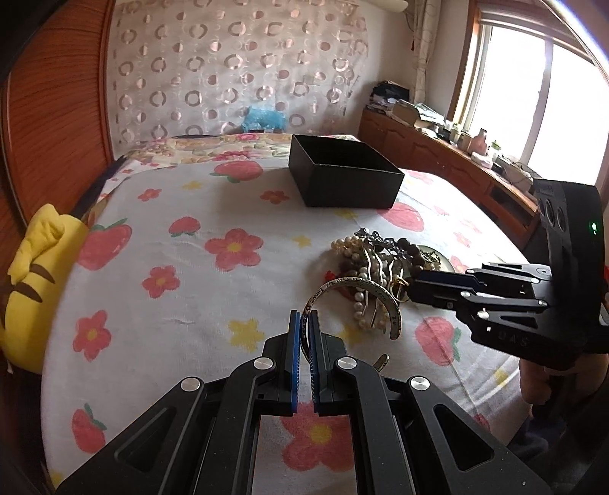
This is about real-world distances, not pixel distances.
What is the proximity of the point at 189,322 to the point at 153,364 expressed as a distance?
0.042 m

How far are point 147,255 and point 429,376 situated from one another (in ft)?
0.868

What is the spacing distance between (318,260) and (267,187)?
143 millimetres

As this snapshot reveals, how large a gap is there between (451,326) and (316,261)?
14.4cm

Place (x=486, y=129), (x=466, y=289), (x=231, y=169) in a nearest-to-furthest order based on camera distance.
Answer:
(x=466, y=289), (x=231, y=169), (x=486, y=129)

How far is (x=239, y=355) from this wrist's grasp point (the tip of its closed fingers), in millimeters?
52

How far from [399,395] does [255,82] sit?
2.183 meters

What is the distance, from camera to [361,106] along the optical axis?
6.269 feet

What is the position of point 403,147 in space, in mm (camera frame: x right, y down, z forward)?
(792, -890, 1598)

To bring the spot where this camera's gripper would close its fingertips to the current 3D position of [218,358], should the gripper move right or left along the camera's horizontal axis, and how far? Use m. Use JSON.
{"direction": "left", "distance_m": 0.056}

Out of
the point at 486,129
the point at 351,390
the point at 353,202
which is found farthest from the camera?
the point at 486,129

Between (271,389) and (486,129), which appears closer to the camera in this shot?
(271,389)

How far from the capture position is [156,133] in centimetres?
151.7

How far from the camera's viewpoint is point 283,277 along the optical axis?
195mm

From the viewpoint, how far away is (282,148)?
1.189m

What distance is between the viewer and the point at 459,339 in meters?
0.169

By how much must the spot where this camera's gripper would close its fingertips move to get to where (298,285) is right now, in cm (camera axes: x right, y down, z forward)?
(-0.5, -1.3, 6.1)

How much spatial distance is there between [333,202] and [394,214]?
92 millimetres

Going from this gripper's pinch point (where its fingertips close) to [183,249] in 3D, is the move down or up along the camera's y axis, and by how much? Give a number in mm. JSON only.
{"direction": "up", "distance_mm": 43}

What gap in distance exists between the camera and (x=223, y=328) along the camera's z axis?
0.153 m

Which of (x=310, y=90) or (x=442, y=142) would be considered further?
(x=310, y=90)

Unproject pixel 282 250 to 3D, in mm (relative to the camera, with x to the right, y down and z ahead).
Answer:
(-20, -8, 218)

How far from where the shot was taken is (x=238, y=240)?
220 mm

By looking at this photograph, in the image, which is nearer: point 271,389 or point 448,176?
point 271,389

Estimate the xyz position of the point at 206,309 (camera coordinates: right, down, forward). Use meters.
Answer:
(-0.073, 0.037, 0.161)

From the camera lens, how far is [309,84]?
65.11 inches

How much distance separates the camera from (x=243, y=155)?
1079 millimetres
